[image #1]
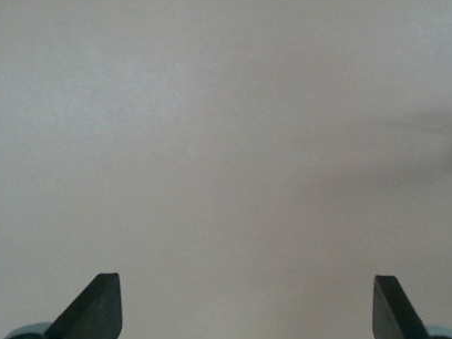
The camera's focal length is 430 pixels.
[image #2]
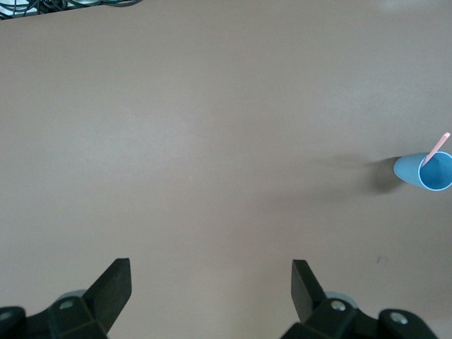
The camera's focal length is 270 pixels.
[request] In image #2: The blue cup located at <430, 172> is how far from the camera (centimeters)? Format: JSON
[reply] {"result_cm": 59.6}
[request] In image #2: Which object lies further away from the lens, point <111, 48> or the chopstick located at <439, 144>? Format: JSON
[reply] {"result": "point <111, 48>"}
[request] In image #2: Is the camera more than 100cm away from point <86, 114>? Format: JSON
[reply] {"result": false}
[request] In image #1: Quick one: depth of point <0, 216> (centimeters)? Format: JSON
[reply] {"result_cm": 68.1}
